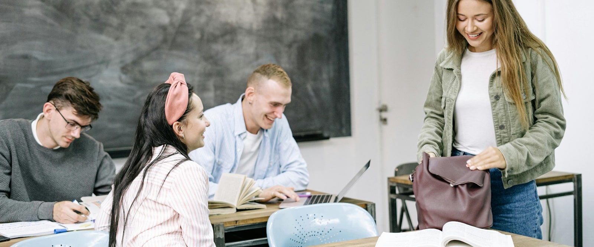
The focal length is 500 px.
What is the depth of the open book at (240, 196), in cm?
226.8
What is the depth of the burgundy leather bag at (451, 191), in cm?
164.5
